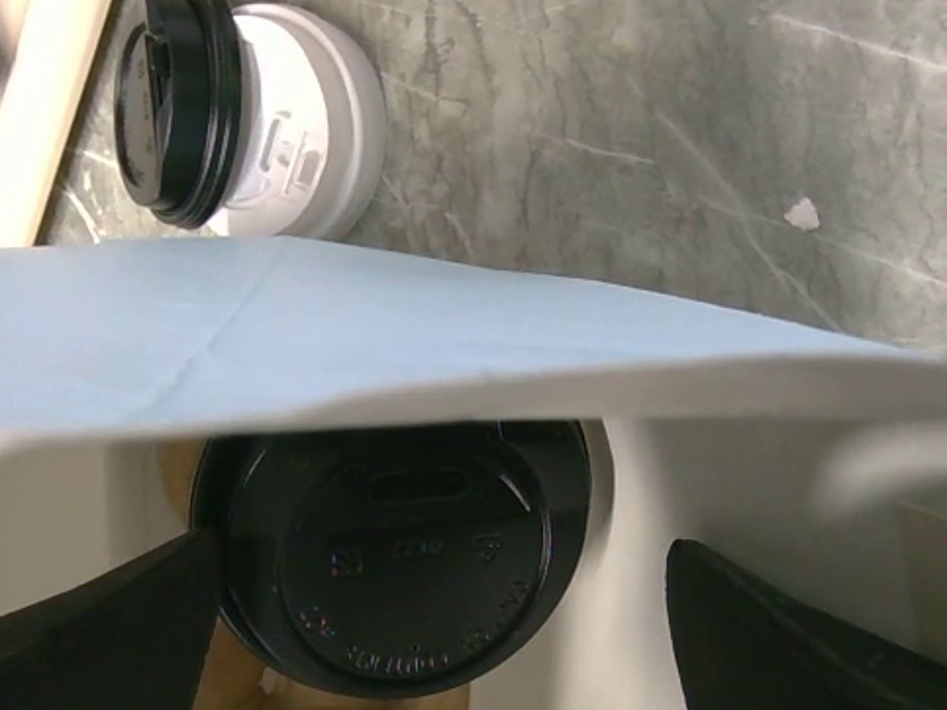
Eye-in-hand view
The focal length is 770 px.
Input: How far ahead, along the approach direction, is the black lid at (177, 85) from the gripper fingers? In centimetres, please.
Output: 18.5
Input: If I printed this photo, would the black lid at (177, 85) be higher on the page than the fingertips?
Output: yes
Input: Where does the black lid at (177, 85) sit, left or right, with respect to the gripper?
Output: left
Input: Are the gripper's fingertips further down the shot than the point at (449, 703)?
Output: no
